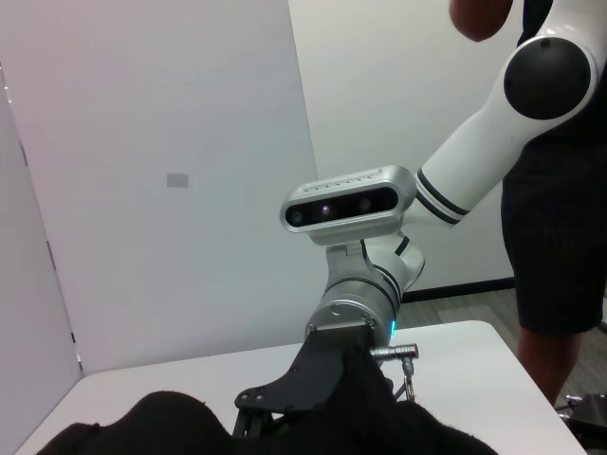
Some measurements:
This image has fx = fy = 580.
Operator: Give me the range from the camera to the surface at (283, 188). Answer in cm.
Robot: 84.0 centimetres
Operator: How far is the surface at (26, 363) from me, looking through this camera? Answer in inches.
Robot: 29.0 inches
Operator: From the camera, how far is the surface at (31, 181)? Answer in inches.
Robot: 32.4 inches
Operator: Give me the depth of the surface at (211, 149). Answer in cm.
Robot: 82.3 centimetres
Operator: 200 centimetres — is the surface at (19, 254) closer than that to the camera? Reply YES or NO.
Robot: YES
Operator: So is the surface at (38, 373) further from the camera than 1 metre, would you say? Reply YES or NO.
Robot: NO
